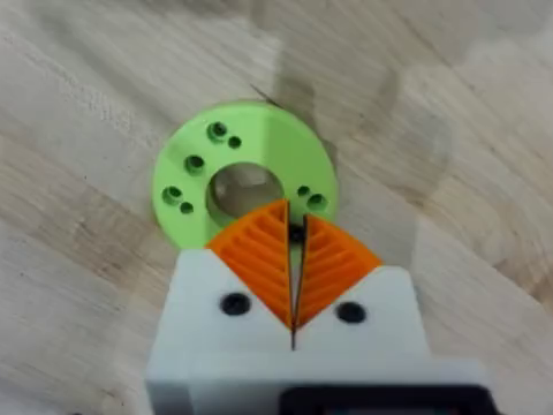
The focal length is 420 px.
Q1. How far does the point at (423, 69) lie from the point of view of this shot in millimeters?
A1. Roughly 201 mm

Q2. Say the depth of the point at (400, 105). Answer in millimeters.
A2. Roughly 207 mm

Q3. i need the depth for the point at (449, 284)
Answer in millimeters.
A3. Roughly 245 mm

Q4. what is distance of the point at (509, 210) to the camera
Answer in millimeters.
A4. Roughly 228 mm

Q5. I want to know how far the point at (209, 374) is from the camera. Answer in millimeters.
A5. Roughly 112 mm

